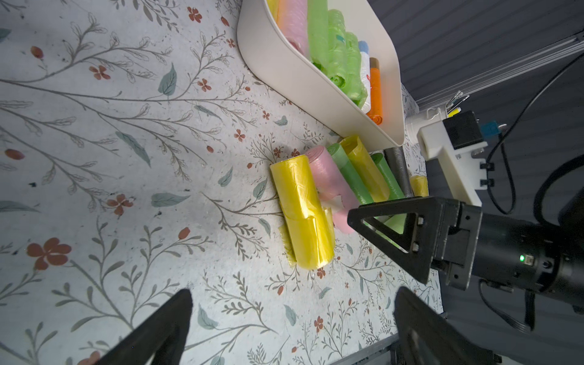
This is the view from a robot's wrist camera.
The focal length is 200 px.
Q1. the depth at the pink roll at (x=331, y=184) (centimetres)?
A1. 28.7 centimetres.

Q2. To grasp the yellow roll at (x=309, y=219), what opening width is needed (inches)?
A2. About 1.9 inches.

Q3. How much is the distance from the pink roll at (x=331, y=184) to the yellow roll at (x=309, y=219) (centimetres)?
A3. Roughly 6.8 centimetres in a straight line.

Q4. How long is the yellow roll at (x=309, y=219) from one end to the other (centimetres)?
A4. Roughly 12.7 centimetres at its longest.

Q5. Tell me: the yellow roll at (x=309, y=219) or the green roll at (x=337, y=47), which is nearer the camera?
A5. That's the yellow roll.

